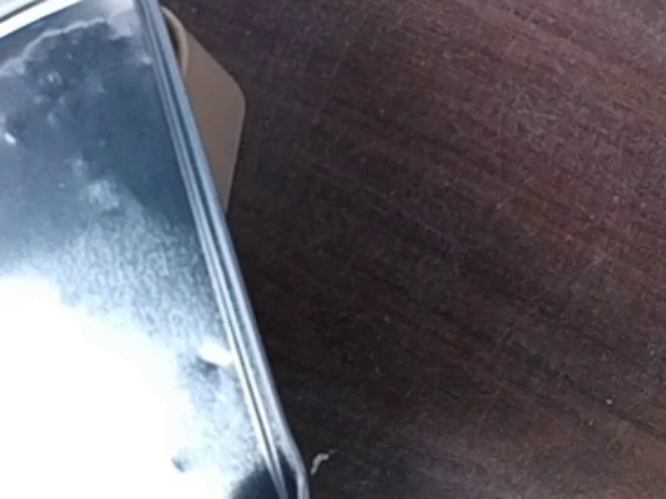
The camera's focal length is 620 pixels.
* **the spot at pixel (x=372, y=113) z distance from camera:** 5.8 inches
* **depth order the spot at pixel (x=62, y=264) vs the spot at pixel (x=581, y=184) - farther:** The spot at pixel (x=581, y=184)
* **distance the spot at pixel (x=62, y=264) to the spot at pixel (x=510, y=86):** 4.4 inches
